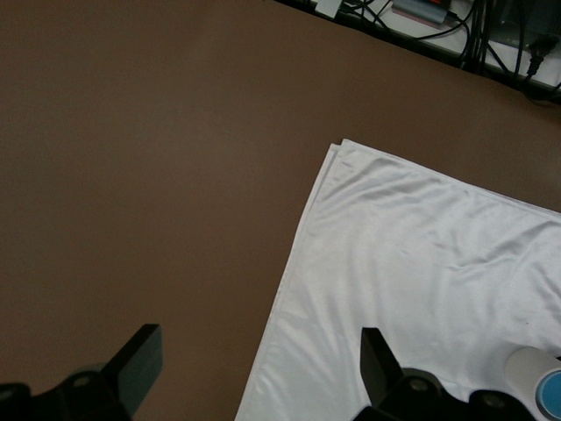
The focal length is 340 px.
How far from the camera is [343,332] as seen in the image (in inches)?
24.72

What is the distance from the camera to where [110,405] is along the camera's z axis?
0.288 ft

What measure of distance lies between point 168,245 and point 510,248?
0.627 metres

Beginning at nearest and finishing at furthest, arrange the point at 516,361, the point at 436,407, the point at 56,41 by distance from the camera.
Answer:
the point at 436,407 < the point at 516,361 < the point at 56,41

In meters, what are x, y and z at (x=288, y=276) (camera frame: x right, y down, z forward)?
(0.010, 0.116, 0.633)

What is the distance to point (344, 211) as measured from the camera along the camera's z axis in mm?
621

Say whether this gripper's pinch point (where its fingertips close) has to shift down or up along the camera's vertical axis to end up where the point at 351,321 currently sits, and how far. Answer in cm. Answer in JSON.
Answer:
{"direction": "down", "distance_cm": 13.6}

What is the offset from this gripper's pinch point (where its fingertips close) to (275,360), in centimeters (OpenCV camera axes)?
(-0.4, 21.4, 47.5)

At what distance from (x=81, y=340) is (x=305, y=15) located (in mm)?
756

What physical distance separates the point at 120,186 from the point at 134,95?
176 millimetres

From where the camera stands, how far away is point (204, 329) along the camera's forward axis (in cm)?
64.7

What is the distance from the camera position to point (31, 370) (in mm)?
671

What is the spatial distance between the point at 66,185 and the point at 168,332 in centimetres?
34.9

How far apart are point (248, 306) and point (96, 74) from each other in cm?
53.0

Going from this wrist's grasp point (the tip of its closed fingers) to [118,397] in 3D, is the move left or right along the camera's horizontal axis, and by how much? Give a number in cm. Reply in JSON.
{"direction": "left", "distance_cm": 4.5}

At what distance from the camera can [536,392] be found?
0.531 metres

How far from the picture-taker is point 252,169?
633mm

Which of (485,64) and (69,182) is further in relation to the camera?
(69,182)

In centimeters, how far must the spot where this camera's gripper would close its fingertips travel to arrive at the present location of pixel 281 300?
48.1

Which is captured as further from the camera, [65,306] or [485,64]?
[65,306]

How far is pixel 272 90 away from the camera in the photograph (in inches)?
24.66

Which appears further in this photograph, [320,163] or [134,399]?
[320,163]

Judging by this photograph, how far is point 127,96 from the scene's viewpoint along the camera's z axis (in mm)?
645

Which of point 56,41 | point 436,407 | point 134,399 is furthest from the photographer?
point 56,41

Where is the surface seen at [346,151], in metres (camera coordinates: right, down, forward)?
(0.115, -0.114, 0.618)

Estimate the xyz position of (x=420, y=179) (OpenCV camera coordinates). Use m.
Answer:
(0.247, -0.063, 0.610)

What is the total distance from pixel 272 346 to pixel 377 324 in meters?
0.200
